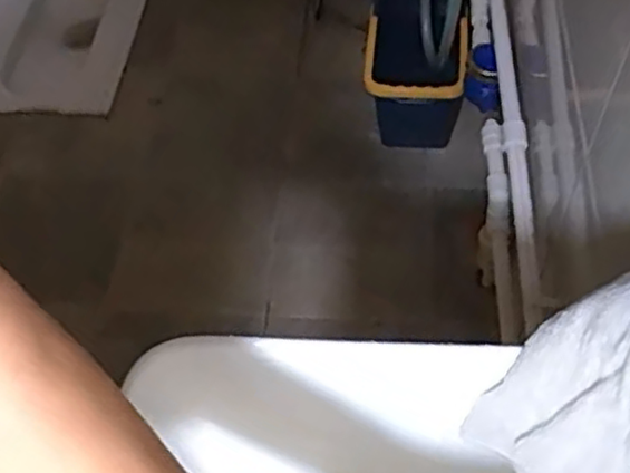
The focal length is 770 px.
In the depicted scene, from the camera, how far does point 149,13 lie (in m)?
1.871

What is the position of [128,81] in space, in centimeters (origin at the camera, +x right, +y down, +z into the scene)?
(-43.6, -36.6, 178.9)

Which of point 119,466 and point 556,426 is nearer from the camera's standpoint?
point 119,466

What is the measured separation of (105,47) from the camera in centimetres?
181.6

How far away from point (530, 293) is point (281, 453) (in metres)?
0.588

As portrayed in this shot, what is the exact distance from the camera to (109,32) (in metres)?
1.828

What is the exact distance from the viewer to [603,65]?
147.4 centimetres

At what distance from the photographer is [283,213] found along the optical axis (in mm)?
1617

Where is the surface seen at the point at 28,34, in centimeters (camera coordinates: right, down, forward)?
(-67.6, -48.1, 179.8)

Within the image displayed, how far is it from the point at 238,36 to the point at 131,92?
304mm

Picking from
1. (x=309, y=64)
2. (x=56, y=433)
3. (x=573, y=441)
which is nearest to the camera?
(x=56, y=433)

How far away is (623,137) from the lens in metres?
1.513

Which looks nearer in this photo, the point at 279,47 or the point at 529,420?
the point at 529,420

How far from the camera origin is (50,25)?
1.813m

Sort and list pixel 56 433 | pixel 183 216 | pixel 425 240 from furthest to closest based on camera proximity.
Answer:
pixel 183 216 > pixel 425 240 > pixel 56 433

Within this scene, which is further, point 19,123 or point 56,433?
point 19,123

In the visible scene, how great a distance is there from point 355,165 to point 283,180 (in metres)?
0.159

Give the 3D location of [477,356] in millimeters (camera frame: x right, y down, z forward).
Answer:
(102, 74, 481)

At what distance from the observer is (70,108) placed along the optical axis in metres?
1.719

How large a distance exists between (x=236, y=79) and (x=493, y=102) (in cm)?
76.6

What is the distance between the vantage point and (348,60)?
1784 mm

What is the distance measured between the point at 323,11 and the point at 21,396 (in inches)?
64.04

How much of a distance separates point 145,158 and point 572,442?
55.18 inches
